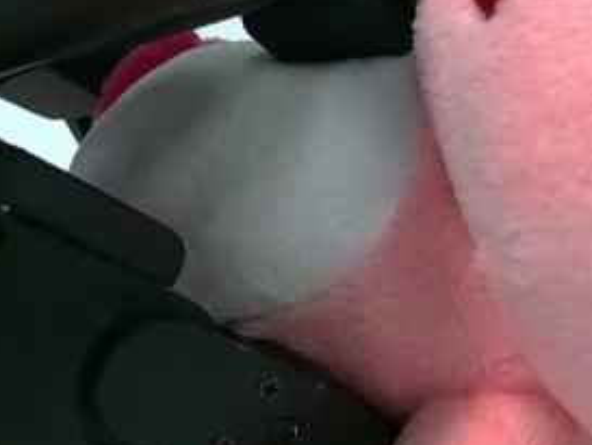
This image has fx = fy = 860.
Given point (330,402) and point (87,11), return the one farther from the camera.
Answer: point (330,402)
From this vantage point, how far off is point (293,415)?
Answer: 105 mm
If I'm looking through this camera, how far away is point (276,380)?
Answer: 102 mm
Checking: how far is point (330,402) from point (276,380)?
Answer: 10 mm
